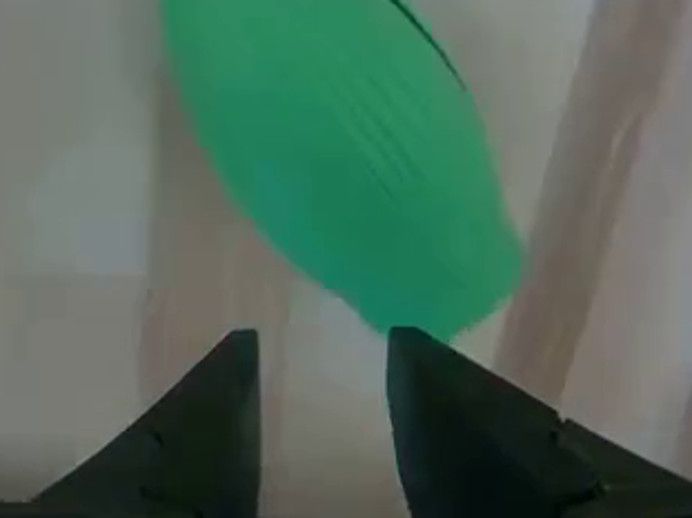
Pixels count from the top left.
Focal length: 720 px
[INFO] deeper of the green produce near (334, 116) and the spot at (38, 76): spot at (38, 76)
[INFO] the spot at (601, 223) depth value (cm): 17.8
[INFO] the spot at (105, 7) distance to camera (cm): 14.1
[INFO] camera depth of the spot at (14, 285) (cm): 16.5
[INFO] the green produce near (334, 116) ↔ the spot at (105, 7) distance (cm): 5.9
